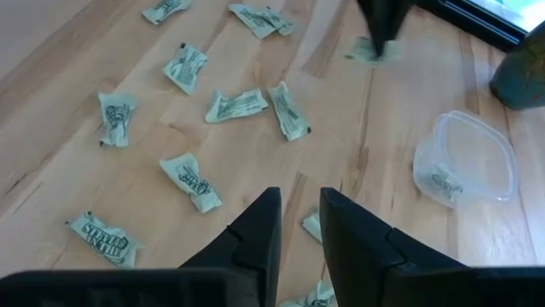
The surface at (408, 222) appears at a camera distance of 31 centimeters.
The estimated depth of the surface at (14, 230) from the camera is 21 centimeters.
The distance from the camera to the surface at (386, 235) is 7 centimeters.
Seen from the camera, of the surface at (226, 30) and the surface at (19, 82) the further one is the surface at (226, 30).
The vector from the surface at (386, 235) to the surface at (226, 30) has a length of 34 centimeters.
